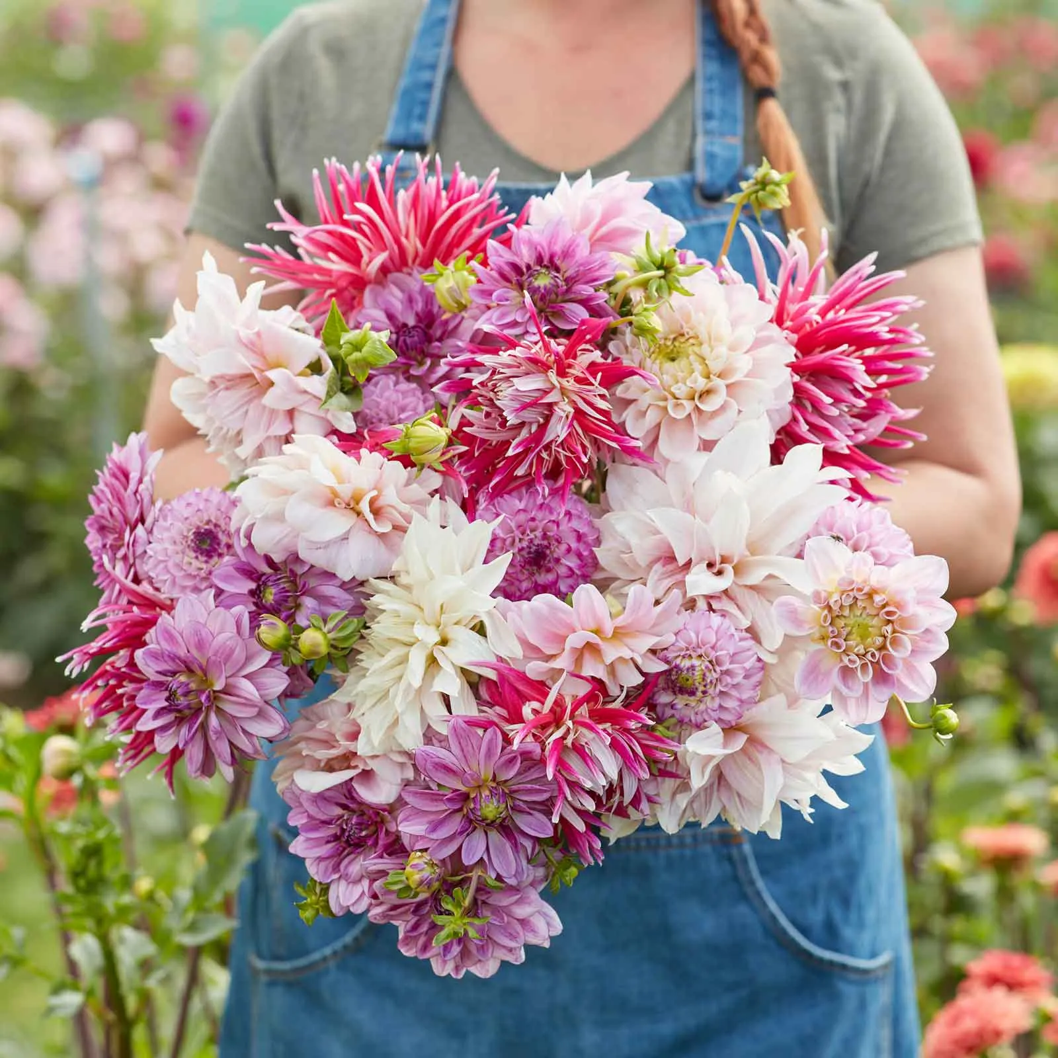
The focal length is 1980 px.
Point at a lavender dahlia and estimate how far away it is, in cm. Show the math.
Location: (207, 687)
Opposite edges: (186, 596), (231, 780)
Apparent span = √((231 - 186)² + (780 - 596)²) = 189 px
True span ≈ 9.7 cm
Depth = focal length × true span / apparent span = 1980 × 9.7 / 189 = 101.6 cm
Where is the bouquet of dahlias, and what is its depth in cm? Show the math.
Location: (514, 547)
Opposite edges: (70, 655), (908, 439)
Apparent span = √((908 - 70)² + (655 - 439)²) = 865 px
True span ≈ 44.3 cm
Depth = focal length × true span / apparent span = 1980 × 44.3 / 865 = 101.4 cm
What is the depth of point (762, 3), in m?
1.488
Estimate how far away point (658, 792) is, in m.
1.020
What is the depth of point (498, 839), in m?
0.994
